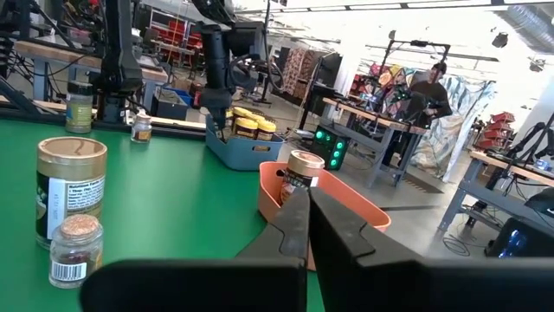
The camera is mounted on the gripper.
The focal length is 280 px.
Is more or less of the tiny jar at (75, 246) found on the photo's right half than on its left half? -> less
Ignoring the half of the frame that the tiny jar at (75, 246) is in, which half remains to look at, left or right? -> right
